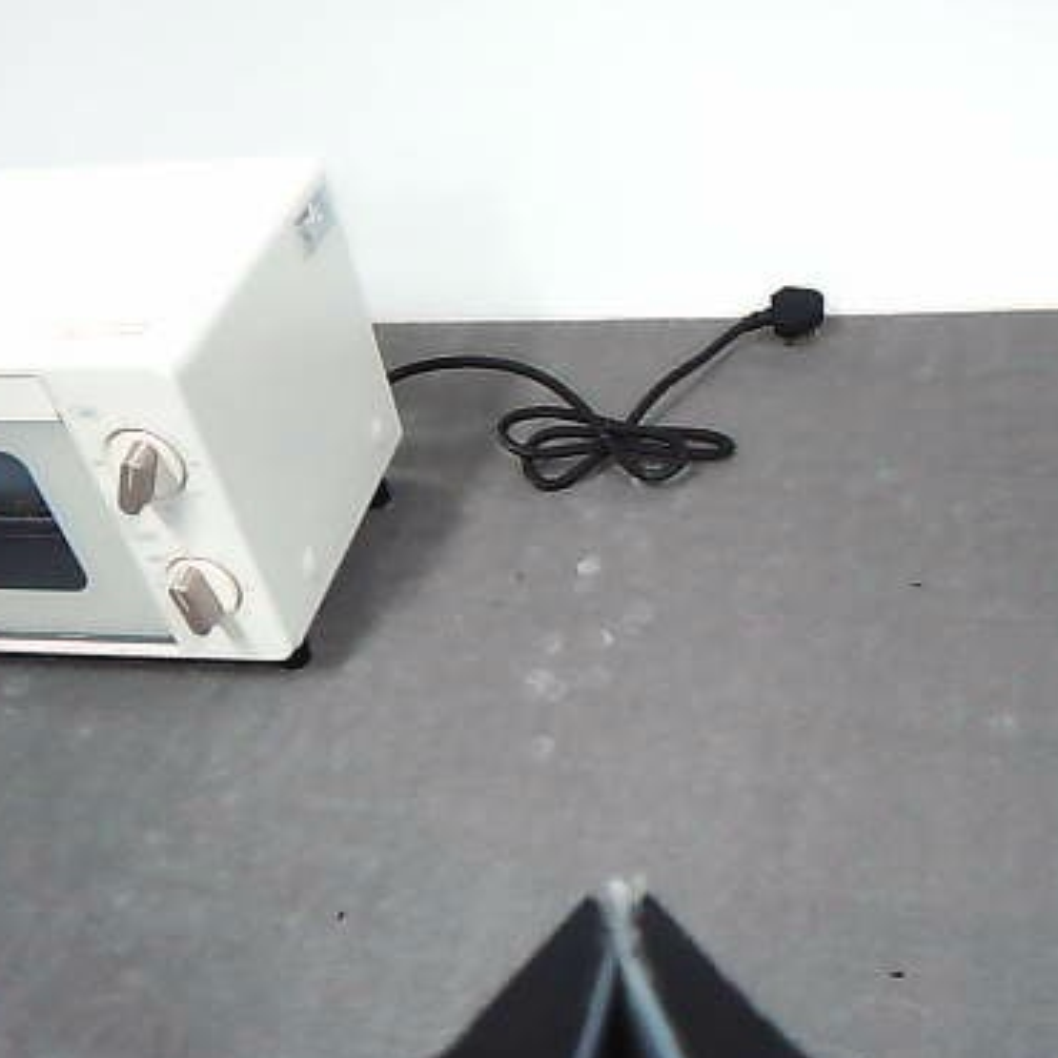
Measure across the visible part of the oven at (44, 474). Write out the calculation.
Real span ≈ 25.6 cm
Endpoints: (44, 172), (44, 653)
Apparent span = 653 − 172 = 481 px
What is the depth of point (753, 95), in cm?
79.8
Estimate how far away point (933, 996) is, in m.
0.523
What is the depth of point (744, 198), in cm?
84.7
